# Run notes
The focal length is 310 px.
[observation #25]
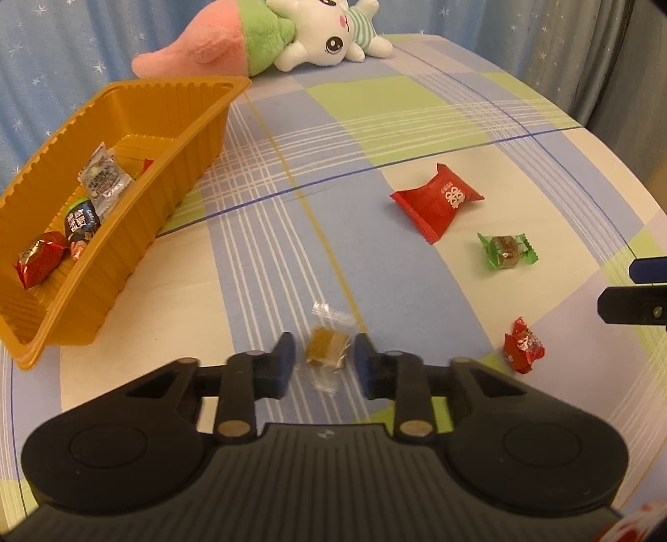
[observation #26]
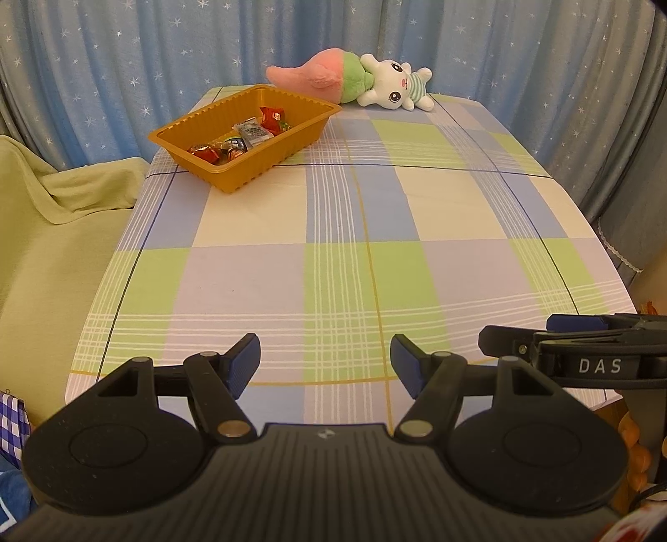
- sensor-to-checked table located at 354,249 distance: 376 millimetres
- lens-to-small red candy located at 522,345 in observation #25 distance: 146 millimetres
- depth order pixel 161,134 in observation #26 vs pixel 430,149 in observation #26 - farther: pixel 430,149 in observation #26
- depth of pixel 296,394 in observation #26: 265 millimetres
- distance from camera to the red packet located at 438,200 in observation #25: 207 millimetres
